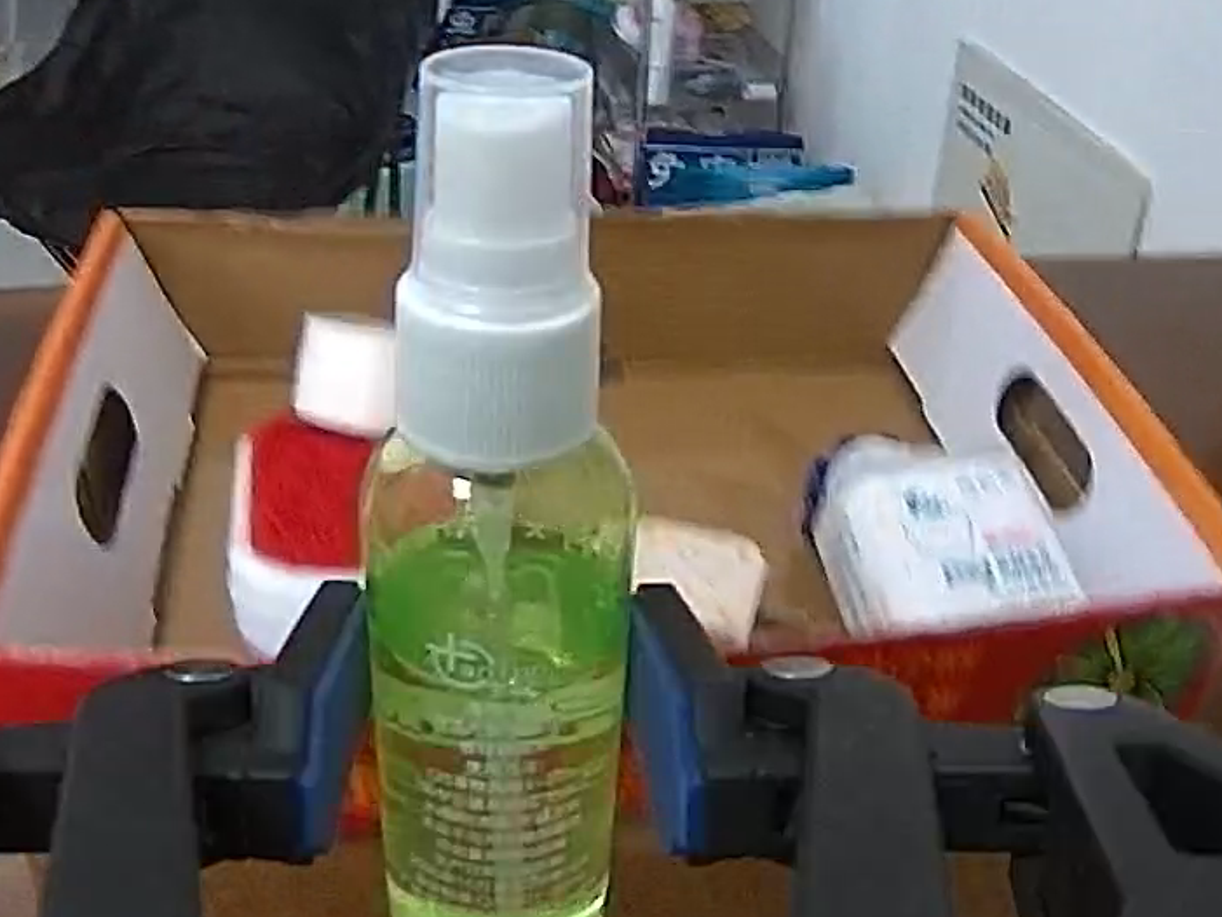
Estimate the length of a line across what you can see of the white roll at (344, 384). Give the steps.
Physical size ~ 2.9 cm
Endpoints: (337, 431), (355, 320)
Apparent size = sqrt((355 - 337)**2 + (431 - 320)**2) = 112 px
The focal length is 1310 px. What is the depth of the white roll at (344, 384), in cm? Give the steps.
Distance from the camera = focal length * physical size / apparent size = 1310 * 2.9 / 112 = 33.9 cm
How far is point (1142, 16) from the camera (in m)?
1.127
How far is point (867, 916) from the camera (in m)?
0.067
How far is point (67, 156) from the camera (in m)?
1.522
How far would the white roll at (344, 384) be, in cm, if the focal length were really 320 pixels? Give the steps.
Distance from the camera = focal length * physical size / apparent size = 320 * 2.9 / 112 = 8.3 cm
